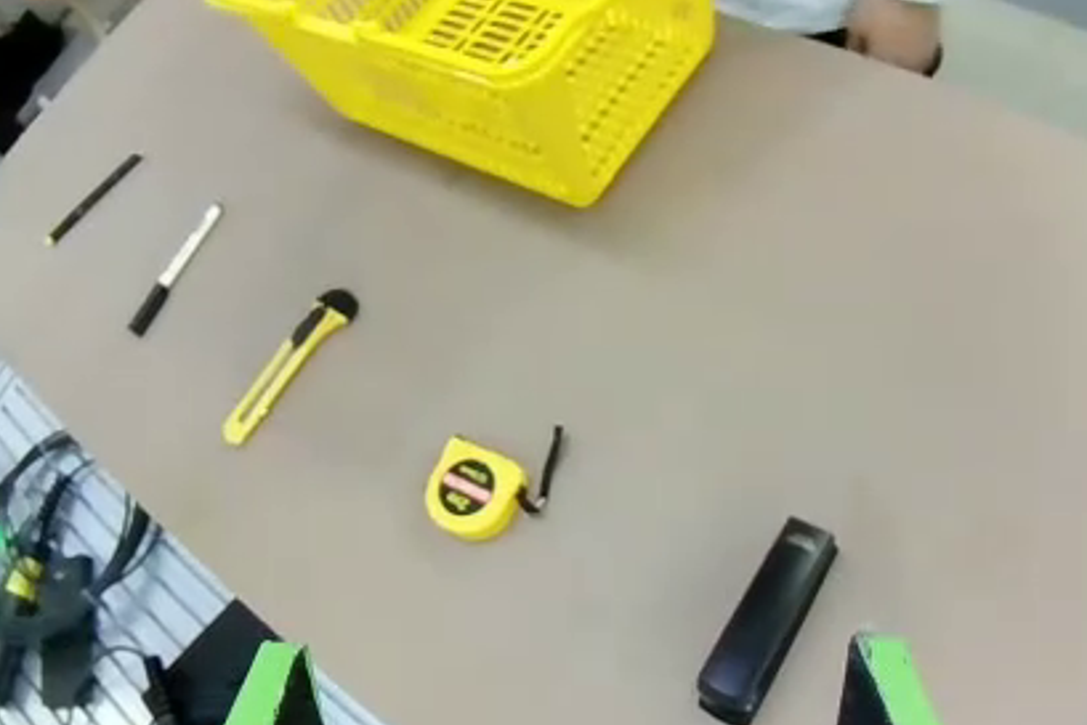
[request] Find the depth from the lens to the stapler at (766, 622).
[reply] 49.5 centimetres.
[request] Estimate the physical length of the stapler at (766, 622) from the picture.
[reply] 11.6 centimetres.
